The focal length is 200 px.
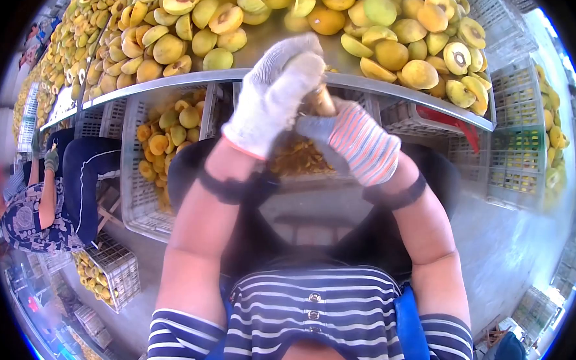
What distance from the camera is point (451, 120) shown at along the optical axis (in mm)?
445

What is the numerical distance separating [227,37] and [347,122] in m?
0.296

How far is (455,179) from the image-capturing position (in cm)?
54.7

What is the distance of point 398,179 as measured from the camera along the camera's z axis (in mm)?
220

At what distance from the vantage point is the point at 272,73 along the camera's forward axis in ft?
0.606

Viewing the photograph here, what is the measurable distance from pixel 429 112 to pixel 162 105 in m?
0.915

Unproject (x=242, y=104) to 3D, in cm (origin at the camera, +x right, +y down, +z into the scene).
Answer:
(-5.0, -8.3, 20.4)

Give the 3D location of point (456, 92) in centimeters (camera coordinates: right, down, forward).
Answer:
(30.9, -16.3, 24.0)

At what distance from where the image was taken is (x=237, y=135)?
211mm

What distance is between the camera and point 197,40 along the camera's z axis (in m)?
0.296

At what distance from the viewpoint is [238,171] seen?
242 mm

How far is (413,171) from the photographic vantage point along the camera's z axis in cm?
21.8

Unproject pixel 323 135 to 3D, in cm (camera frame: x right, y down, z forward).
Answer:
(4.1, -5.2, 22.5)

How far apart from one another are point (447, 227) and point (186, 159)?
1.429 ft

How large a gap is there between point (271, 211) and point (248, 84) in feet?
1.963

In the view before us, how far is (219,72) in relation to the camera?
296mm
